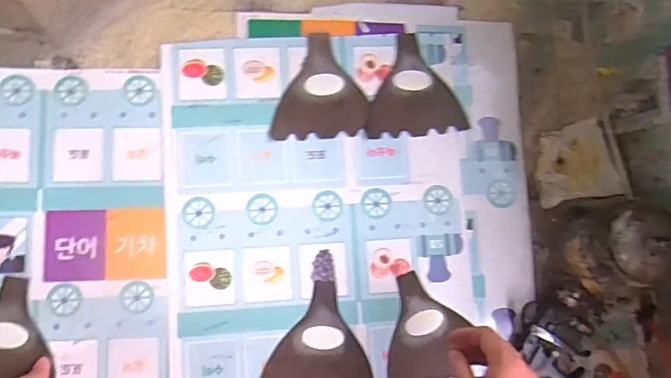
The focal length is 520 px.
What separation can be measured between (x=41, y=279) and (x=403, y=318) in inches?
17.09

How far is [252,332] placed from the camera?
0.62 meters

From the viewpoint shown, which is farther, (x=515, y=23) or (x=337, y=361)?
(x=515, y=23)

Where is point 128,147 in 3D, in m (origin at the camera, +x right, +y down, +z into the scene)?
(-0.254, -0.050, 0.636)

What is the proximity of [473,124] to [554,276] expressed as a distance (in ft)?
0.71

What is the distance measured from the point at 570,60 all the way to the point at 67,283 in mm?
704

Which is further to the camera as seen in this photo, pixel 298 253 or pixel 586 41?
pixel 586 41

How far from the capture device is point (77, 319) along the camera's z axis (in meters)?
0.61

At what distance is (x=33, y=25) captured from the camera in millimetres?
562

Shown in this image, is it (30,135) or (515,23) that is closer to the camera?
(30,135)

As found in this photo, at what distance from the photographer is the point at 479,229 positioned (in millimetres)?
667

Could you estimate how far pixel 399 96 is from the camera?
2.208 feet

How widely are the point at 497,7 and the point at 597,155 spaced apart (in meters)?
0.24

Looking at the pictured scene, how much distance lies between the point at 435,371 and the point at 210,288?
0.965ft

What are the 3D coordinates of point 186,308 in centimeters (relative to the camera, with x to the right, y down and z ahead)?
(-17.8, 14.2, 61.9)

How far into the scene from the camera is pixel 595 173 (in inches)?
26.82

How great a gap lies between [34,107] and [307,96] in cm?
33.2

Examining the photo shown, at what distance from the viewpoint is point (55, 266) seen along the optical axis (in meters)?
0.61

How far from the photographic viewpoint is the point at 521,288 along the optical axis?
652 mm

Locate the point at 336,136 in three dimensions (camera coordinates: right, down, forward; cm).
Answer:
(0.1, -6.7, 66.1)

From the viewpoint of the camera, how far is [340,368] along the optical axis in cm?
62.6
